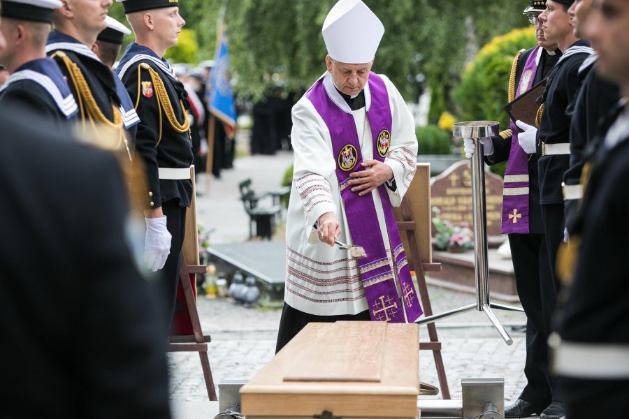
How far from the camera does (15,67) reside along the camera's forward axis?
5.65 metres

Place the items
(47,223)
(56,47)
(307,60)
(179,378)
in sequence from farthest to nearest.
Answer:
(307,60), (179,378), (56,47), (47,223)

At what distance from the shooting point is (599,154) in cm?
352

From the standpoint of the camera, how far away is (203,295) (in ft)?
54.7

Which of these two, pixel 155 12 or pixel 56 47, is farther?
pixel 155 12

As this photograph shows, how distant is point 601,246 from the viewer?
3228 millimetres

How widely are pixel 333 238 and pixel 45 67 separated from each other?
2150 mm

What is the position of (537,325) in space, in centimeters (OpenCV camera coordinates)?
(118, 61, 875)

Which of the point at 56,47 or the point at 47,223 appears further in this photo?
the point at 56,47

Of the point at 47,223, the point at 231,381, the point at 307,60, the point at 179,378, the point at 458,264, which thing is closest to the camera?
the point at 47,223

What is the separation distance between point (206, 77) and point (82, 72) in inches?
1161

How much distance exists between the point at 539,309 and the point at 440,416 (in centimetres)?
136

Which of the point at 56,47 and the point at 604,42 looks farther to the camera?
the point at 56,47

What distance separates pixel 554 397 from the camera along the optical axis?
320 inches

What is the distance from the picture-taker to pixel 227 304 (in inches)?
626

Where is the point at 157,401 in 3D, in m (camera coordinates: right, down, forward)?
(-0.24, 0.30, 2.57)

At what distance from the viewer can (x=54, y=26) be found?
6744mm

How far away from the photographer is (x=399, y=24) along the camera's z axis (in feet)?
89.7

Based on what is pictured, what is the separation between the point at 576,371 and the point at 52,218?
143 cm

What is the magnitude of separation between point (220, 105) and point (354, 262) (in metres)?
22.0

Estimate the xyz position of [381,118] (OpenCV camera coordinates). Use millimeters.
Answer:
(338, -462, 8419)

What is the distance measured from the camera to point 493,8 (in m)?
29.1

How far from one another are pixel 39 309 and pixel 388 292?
5.90 metres
